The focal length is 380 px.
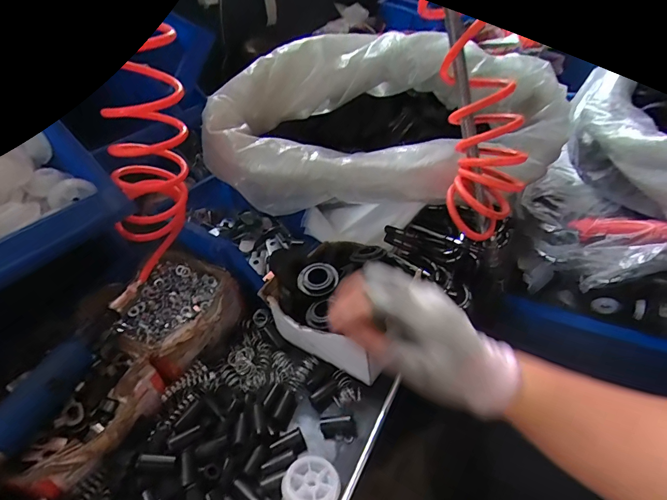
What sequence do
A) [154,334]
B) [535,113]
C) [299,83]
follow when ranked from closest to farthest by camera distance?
[154,334]
[299,83]
[535,113]

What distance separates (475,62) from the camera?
53.2 cm

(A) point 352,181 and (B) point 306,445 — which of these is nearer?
(B) point 306,445

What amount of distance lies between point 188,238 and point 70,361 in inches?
8.14

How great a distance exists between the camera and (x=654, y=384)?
0.619 metres

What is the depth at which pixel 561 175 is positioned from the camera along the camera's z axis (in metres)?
0.727

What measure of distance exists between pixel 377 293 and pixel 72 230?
34.5 centimetres

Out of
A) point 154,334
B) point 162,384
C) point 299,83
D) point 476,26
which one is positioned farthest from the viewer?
point 299,83

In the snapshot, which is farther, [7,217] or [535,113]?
[535,113]

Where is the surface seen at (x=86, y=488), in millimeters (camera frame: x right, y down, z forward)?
(-220, 213, 340)

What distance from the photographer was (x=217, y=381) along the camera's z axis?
430mm

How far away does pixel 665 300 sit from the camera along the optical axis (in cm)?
54.1

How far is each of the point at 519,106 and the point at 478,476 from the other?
1.960ft

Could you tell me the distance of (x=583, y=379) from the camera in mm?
320

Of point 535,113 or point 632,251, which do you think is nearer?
point 632,251

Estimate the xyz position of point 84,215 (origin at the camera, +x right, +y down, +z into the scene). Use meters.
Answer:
(-0.278, -0.038, 0.426)

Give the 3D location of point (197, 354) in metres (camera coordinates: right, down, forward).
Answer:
(-0.158, 0.122, 0.444)

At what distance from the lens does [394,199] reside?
0.484m

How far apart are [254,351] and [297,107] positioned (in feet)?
1.200

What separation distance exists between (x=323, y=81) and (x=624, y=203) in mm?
480

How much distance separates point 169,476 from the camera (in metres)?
0.336

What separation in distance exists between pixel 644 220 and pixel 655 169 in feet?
0.258

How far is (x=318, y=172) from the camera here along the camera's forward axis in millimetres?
461
